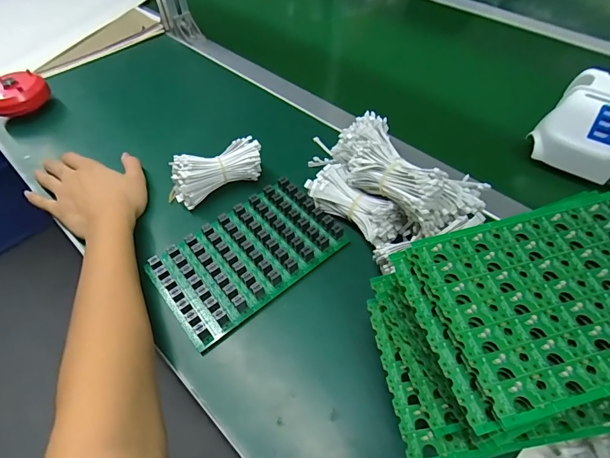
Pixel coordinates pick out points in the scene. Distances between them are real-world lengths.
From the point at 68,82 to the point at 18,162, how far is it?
0.628 ft

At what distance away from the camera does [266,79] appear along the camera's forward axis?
0.634 m

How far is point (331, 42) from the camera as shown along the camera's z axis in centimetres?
109.5

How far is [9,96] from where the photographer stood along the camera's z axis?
0.567 m

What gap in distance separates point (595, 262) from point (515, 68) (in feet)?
2.738

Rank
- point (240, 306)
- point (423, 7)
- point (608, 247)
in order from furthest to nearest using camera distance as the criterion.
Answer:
1. point (423, 7)
2. point (240, 306)
3. point (608, 247)

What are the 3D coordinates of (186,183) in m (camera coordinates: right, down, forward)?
(-0.137, -0.052, 0.434)

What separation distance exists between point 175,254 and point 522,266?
32.1 cm

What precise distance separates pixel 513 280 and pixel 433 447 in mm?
123

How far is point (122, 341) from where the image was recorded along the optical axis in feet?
0.950

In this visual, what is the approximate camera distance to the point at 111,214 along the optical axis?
0.400 m

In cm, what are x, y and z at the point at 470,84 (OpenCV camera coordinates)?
(45.2, -39.5, 102.7)

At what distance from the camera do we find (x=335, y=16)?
105.3 centimetres

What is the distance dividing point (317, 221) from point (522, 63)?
0.779 metres

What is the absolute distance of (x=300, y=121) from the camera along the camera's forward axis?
1.858 feet

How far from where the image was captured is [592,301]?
0.773ft

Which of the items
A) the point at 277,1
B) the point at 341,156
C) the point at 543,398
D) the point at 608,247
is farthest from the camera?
the point at 277,1

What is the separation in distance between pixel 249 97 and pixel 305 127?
130mm

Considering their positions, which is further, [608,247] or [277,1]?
[277,1]

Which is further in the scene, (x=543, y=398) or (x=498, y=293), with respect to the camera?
(x=498, y=293)

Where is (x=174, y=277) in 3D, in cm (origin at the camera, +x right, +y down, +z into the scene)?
(-13.2, 4.9, 38.0)

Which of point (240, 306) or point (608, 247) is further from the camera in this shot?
point (240, 306)

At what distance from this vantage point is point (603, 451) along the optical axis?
0.898 ft
